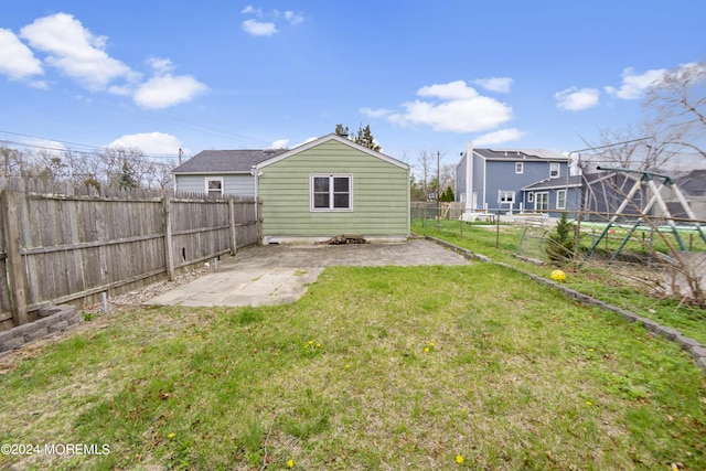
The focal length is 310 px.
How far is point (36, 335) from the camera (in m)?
3.312
